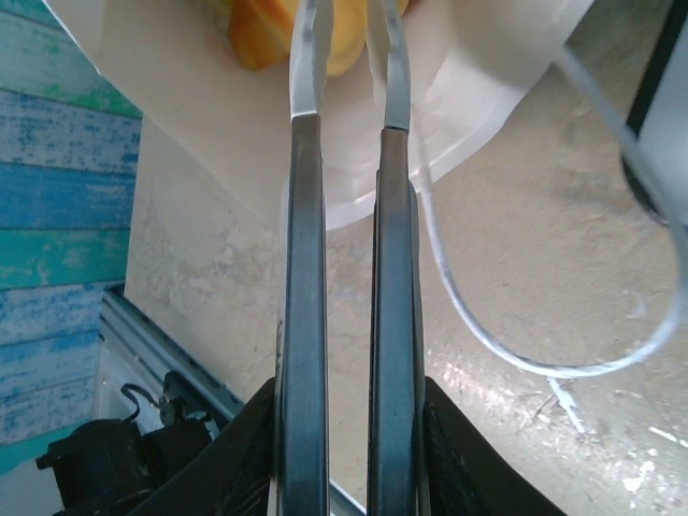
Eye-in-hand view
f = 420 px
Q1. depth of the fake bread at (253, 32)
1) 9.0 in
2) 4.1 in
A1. 1

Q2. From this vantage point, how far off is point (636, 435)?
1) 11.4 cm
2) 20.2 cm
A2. 2

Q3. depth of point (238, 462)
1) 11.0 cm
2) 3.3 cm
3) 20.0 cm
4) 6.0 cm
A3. 4

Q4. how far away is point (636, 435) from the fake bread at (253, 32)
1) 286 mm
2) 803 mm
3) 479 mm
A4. 1

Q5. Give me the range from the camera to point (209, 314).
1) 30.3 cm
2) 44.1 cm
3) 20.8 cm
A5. 2

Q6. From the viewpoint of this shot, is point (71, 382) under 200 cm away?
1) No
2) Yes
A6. 2

